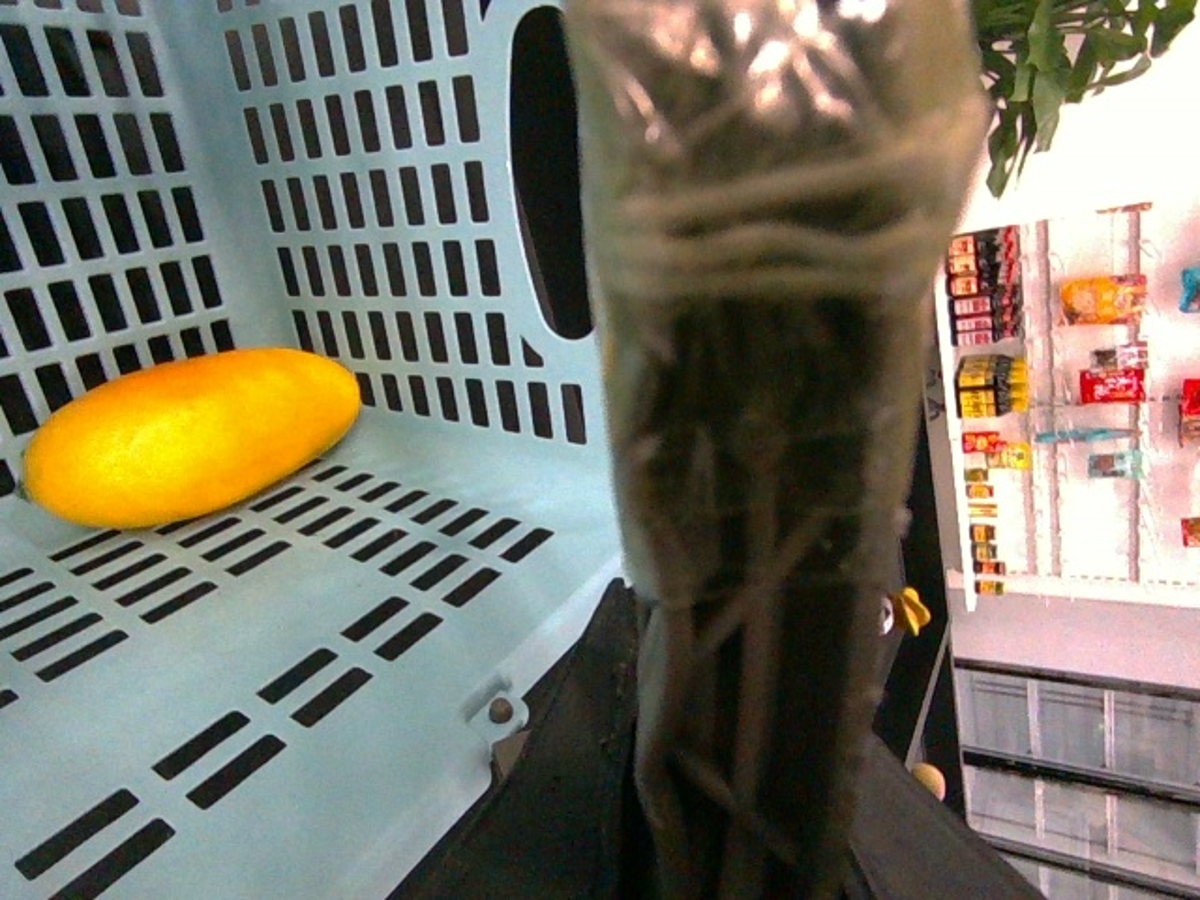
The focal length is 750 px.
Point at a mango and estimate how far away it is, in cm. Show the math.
Pixel: (188, 434)
Endpoints: (172, 363), (209, 512)
Apparent span = sqrt((209 - 172)^2 + (512 - 363)^2) = 154 px
True span ≈ 5.8 cm
Distance = focal length * true span / apparent span = 750 * 5.8 / 154 = 28.2 cm
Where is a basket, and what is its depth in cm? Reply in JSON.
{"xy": [282, 730], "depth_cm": 18.4}
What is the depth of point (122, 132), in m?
0.288
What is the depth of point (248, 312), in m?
0.332
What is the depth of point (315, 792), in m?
0.165
